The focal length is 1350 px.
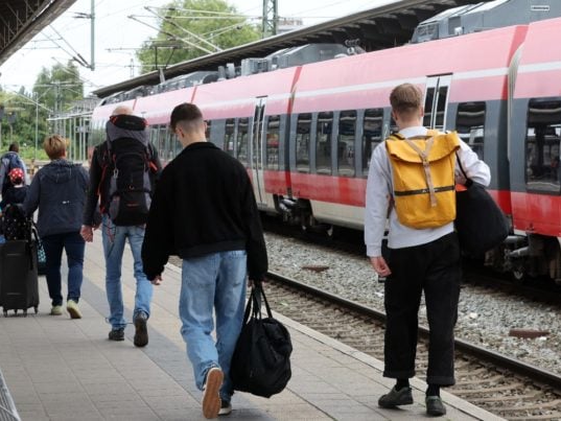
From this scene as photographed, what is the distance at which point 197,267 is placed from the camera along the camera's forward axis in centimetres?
755

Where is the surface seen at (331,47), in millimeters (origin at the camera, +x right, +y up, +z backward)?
(1048, 3335, -27674)

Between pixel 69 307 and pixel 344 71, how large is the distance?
11.4 meters

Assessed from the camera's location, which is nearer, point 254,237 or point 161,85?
point 254,237

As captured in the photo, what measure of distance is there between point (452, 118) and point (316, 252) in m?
6.57

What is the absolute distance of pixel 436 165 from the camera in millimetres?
7342

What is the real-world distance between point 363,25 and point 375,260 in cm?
2219

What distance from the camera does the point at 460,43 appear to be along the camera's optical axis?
17339 millimetres

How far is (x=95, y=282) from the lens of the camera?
1558 cm

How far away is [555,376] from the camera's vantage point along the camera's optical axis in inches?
385

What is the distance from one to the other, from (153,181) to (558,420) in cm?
361

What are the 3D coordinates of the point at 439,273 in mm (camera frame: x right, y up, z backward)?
(882, -348, -7502)

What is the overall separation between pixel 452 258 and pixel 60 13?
544 inches

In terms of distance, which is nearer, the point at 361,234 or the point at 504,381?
the point at 504,381

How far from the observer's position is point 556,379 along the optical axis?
32.0 feet

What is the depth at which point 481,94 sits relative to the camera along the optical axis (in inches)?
640

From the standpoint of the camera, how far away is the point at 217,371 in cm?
717

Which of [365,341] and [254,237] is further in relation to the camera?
[365,341]

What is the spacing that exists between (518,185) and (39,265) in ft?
18.3

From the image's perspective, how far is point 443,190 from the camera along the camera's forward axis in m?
7.33

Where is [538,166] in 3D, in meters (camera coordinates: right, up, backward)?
(2.79, 0.47, -14.57)

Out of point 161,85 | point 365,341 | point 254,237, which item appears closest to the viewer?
point 254,237

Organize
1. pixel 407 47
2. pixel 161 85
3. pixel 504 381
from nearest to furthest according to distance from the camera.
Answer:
pixel 504 381, pixel 407 47, pixel 161 85
